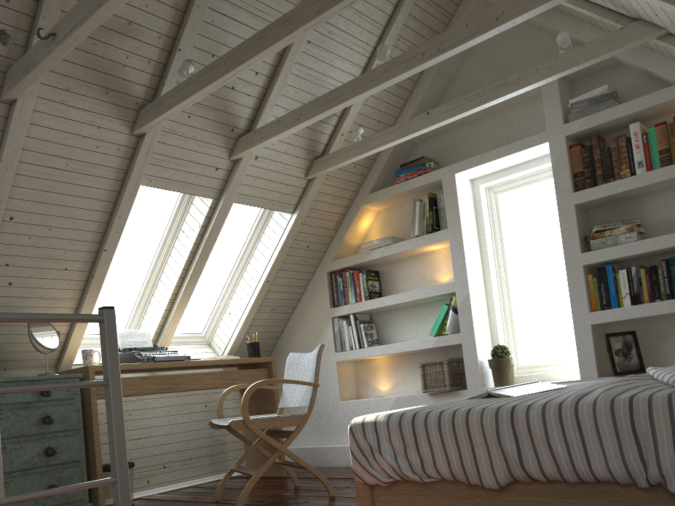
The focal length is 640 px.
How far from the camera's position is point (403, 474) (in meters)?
1.83

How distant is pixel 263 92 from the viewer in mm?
3575

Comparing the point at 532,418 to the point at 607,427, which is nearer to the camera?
the point at 607,427

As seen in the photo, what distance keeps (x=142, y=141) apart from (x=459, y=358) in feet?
7.33

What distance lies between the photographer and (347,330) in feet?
14.7

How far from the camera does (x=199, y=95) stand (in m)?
2.92

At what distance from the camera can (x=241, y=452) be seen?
4.56 meters

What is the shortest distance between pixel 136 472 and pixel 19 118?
7.30 ft

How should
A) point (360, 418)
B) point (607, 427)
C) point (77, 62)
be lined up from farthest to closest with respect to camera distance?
point (77, 62)
point (360, 418)
point (607, 427)

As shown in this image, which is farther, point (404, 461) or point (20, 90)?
point (20, 90)

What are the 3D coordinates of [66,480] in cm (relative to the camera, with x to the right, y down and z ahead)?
(-133, 111, 304)

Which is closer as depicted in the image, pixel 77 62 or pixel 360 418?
pixel 360 418

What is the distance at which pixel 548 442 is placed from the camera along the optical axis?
5.11 ft

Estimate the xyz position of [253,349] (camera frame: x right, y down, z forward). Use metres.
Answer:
(-0.57, 0.65, 4.25)

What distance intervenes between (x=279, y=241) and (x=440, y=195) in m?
1.09

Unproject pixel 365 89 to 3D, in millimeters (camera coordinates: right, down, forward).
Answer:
(128, -739, 3054)

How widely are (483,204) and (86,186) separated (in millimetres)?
2325

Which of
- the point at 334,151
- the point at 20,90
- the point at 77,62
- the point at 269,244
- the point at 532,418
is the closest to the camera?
the point at 532,418

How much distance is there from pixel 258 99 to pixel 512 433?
250cm

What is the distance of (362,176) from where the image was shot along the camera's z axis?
4.45 m

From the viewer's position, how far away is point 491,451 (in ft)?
5.45

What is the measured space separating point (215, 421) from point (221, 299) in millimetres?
1276

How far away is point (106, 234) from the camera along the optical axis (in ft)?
11.2
